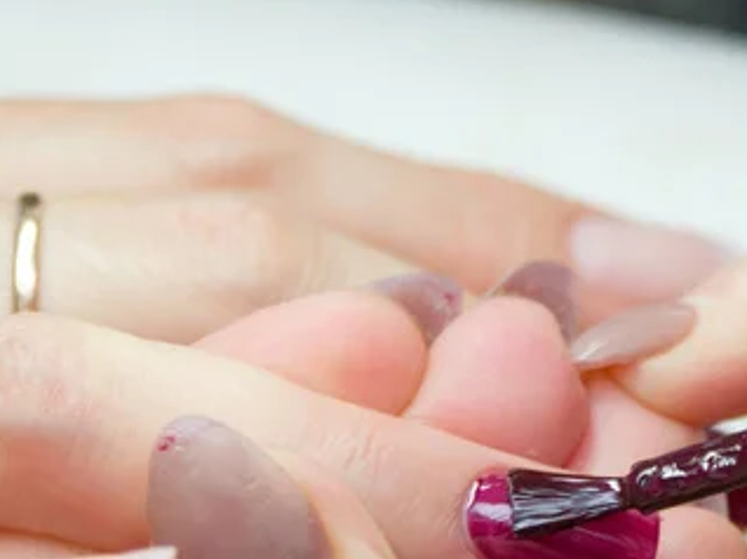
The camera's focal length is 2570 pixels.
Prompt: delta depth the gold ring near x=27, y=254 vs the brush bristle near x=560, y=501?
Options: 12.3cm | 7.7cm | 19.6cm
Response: 7.7cm

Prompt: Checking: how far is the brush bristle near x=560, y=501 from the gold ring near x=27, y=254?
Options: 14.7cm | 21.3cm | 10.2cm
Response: 10.2cm

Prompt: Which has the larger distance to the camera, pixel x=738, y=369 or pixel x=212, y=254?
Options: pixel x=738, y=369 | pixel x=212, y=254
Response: pixel x=212, y=254

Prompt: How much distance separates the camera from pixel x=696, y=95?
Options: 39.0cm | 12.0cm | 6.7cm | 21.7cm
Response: 39.0cm

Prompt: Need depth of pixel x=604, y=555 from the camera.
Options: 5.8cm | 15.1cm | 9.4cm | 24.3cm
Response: 24.3cm

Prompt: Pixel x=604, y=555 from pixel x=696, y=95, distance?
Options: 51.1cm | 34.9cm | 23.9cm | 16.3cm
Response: 16.3cm

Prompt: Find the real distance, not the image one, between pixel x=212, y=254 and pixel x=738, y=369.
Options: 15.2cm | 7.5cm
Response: 7.5cm

